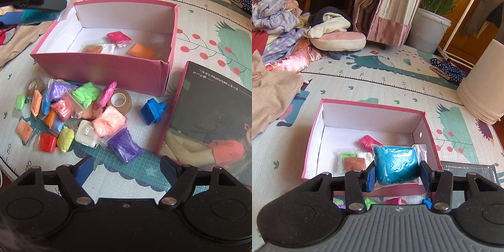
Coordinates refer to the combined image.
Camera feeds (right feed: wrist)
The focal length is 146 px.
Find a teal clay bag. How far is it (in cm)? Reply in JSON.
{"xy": [396, 164], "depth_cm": 12.8}
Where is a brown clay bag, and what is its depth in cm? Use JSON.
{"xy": [354, 164], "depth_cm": 32.0}
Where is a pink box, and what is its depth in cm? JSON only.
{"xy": [311, 135], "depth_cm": 25.9}
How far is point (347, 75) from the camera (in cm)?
58.0
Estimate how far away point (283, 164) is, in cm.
28.0
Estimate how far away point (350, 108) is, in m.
0.352
